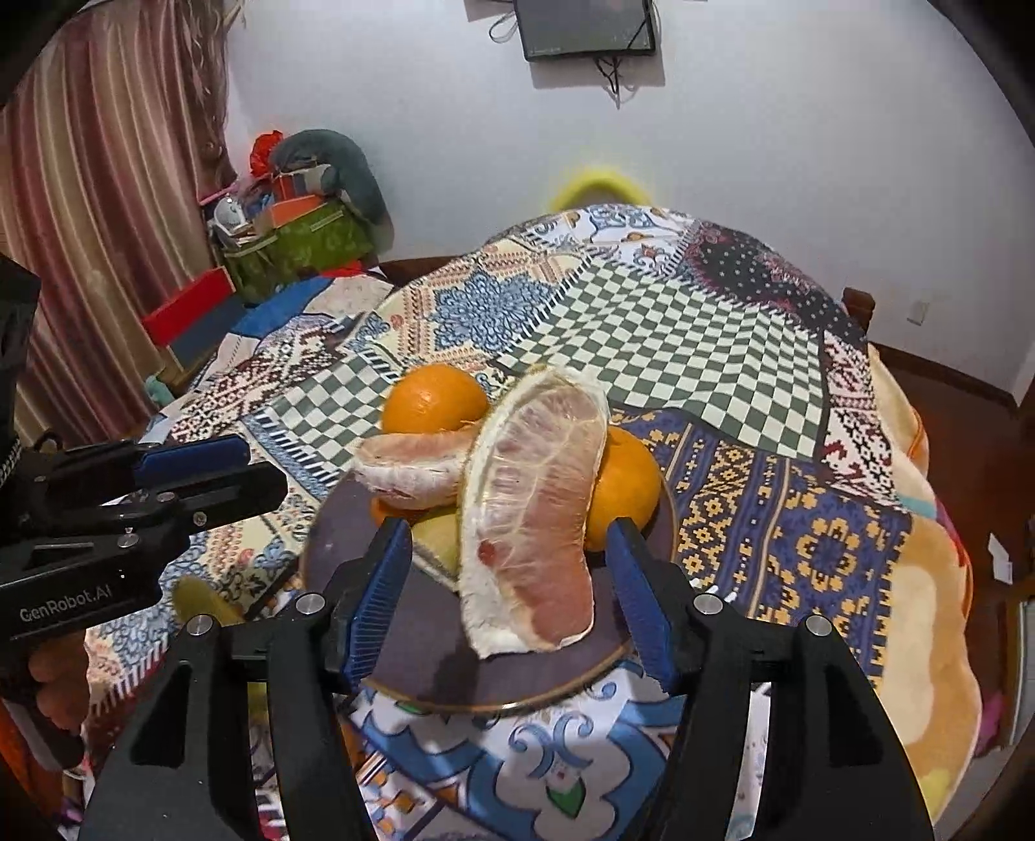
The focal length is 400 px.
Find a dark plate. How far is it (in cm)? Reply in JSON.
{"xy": [429, 667], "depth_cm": 14.5}
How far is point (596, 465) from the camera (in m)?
0.154
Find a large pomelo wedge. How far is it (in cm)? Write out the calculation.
Location: (526, 588)
Opposite edges: (460, 508), (585, 518)
Size in pixels = √((585 − 460)² + (518 − 508)²) = 125 px
True size ≈ 4.8 cm
Distance = focal length × true size ÷ size in pixels = 400 × 4.8 ÷ 125 = 15.4 cm
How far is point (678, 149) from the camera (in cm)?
91.2
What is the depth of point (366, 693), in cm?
14.9
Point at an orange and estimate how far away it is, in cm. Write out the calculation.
Location: (436, 398)
Opposite edges: (385, 404), (483, 392)
Size in pixels = √((483 − 385)² + (404 − 392)²) = 99 px
True size ≈ 5.5 cm
Distance = focal length × true size ÷ size in pixels = 400 × 5.5 ÷ 99 = 22.2 cm
